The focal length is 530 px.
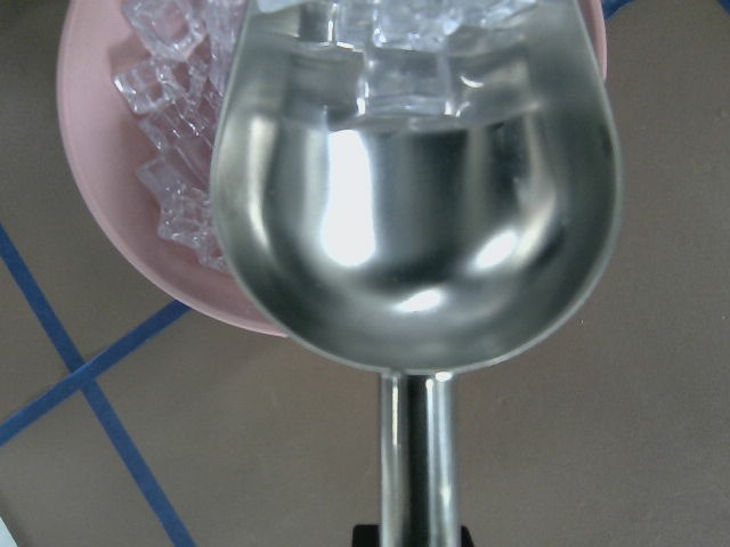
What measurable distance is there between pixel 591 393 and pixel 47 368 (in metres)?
0.289

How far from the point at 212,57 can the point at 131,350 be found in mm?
159

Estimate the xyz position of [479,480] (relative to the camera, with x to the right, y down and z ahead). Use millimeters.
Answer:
(57, 105, 265)

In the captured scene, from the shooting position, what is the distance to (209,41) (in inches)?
9.10

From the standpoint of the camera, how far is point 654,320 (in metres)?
0.265

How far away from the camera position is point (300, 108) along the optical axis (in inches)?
5.75

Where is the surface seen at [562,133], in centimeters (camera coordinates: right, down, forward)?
(5.5, -3.9, 14.7)

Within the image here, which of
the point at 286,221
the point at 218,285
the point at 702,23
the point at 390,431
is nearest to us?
the point at 390,431

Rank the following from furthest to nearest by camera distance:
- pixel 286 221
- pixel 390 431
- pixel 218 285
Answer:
pixel 218 285, pixel 286 221, pixel 390 431

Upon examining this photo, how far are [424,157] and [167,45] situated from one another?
15.0 centimetres

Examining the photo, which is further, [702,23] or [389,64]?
[702,23]

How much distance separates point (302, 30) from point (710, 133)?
0.754ft

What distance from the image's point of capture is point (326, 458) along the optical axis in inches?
10.75

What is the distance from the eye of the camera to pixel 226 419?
279 mm

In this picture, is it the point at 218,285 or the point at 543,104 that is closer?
the point at 543,104

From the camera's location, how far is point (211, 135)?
234 millimetres

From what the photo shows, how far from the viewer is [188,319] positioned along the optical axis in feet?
0.935

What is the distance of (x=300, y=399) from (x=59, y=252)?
0.159 m

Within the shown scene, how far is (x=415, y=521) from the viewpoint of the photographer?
0.343 ft

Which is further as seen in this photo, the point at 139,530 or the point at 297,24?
the point at 139,530

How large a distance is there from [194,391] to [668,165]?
10.79 inches

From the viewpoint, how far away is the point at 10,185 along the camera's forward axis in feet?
0.986

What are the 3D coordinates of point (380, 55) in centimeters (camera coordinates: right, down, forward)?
(0.4, -6.0, 14.7)
